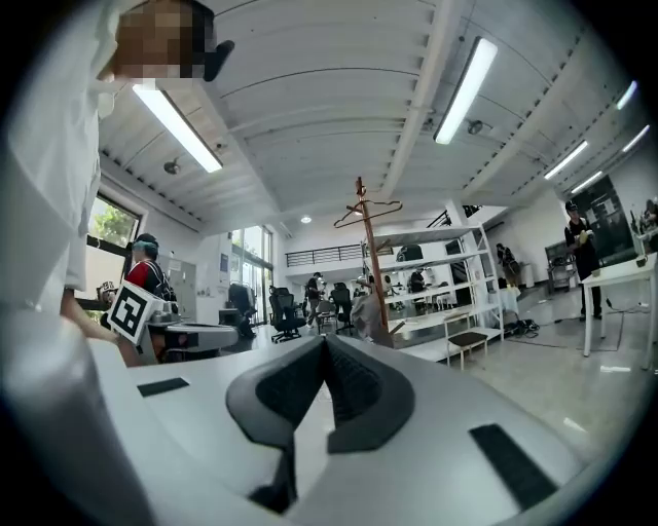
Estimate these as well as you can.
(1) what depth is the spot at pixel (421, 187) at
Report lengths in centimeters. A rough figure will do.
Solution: 259 cm
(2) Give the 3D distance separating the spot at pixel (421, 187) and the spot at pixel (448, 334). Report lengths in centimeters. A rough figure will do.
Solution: 272 cm
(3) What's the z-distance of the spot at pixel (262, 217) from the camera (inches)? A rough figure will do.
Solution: 108 in
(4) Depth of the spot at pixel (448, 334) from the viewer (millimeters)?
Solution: 2119 mm
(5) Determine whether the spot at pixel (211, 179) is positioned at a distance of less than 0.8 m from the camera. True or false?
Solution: false
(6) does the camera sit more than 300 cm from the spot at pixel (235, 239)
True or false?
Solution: true
